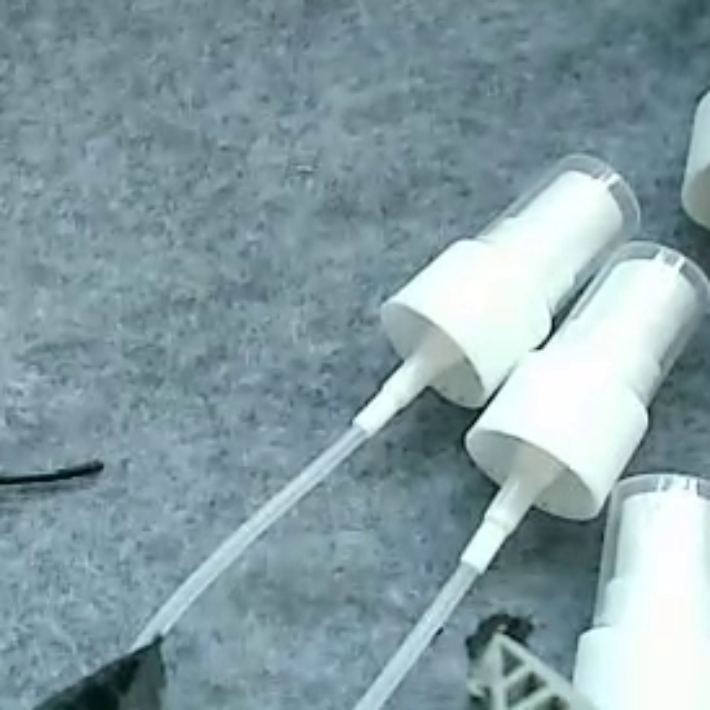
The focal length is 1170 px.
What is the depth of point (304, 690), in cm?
18.8
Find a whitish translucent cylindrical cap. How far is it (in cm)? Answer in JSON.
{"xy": [483, 304], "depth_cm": 18.2}
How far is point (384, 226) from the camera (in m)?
0.21
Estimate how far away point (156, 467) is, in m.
0.21
